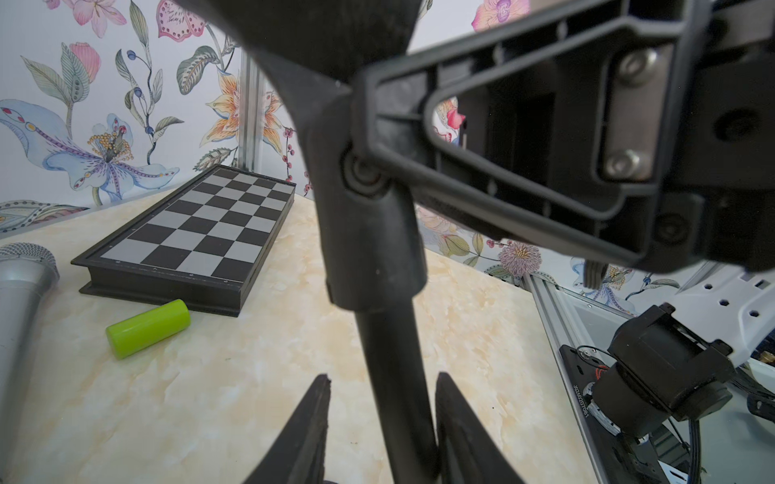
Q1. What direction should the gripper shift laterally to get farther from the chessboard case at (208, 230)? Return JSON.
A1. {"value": "right"}

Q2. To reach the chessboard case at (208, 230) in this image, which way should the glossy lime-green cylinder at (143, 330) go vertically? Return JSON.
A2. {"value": "up"}

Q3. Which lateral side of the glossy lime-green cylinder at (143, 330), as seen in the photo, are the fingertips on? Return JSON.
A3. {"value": "right"}

